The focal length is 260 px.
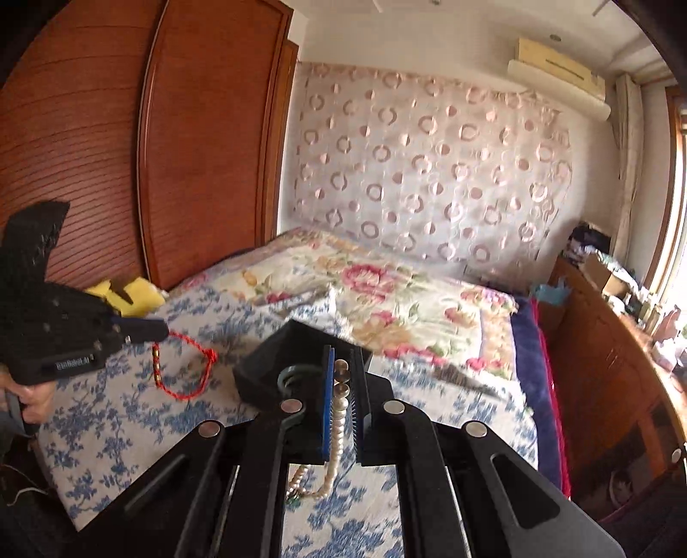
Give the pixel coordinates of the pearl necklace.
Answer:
[337, 423]

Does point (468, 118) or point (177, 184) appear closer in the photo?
point (177, 184)

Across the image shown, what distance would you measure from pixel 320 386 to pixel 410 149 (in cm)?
206.4

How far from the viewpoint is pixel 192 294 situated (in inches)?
18.91

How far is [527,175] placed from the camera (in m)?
1.458

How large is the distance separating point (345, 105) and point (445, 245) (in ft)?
4.624

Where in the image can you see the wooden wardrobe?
(107,150)

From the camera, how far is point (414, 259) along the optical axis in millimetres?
2127

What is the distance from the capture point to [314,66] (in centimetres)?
167.4

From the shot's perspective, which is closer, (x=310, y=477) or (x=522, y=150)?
(x=310, y=477)

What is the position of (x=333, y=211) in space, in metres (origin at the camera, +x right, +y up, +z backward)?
(-0.073, 0.670, -2.220)

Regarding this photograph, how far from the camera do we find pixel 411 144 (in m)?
1.741

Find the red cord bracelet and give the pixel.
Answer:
(185,371)

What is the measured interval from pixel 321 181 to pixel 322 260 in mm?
1111

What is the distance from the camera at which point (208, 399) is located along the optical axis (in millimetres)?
290

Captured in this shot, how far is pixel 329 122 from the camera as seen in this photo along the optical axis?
6.174 ft

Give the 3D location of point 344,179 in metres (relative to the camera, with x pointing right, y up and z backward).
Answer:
(0.016, 0.910, -2.064)

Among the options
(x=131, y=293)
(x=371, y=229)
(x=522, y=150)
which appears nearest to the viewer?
(x=131, y=293)

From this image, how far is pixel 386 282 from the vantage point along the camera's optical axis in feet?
4.082

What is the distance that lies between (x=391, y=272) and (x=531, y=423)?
1085mm
